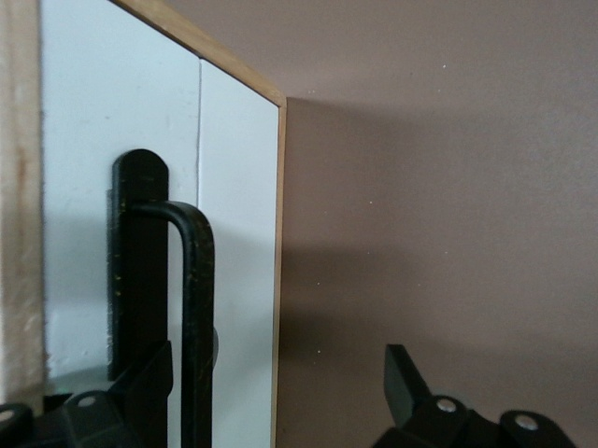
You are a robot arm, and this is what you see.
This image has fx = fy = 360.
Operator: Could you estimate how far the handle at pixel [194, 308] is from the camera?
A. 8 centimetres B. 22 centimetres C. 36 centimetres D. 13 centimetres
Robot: D. 13 centimetres
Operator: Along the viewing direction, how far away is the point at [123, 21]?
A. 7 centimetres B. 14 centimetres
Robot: B. 14 centimetres
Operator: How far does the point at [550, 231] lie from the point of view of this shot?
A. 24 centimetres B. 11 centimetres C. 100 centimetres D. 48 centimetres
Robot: A. 24 centimetres
